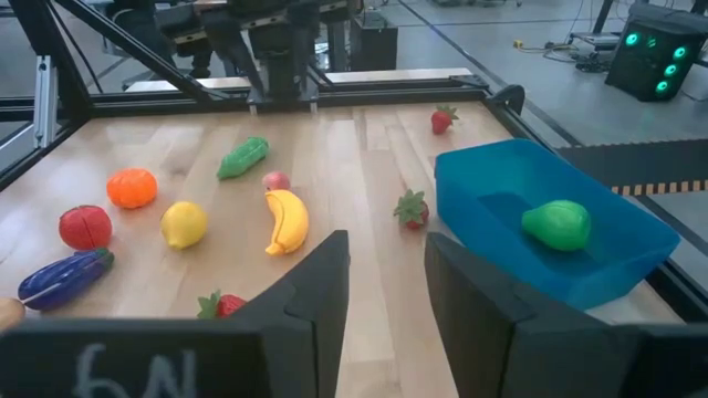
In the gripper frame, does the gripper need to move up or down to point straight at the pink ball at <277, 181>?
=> down
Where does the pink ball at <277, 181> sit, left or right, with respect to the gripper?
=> left
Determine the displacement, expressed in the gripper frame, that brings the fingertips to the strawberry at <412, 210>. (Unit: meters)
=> right by 0.052 meters, down by 0.092 meters, forward by 0.258 meters
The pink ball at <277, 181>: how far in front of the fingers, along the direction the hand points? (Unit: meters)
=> 0.312 meters
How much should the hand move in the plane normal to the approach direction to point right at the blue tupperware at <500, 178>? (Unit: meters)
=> right by 0.165 meters, down by 0.074 meters
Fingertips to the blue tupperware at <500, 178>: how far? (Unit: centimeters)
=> 36.4 centimeters
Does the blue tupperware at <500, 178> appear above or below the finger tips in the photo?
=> above
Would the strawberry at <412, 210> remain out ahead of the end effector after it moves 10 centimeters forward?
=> yes
